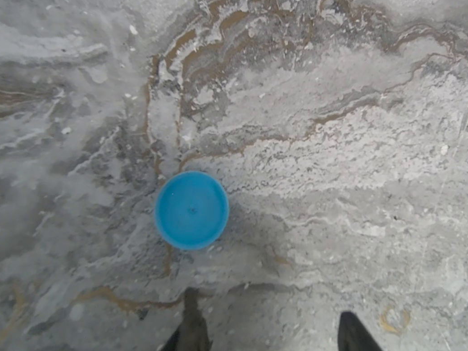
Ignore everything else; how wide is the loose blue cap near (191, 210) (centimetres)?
About 2.6 cm.
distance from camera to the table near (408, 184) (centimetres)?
About 14.2 cm.
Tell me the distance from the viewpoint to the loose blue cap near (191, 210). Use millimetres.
About 112 mm.
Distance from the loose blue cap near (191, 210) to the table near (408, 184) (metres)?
About 0.099 m.
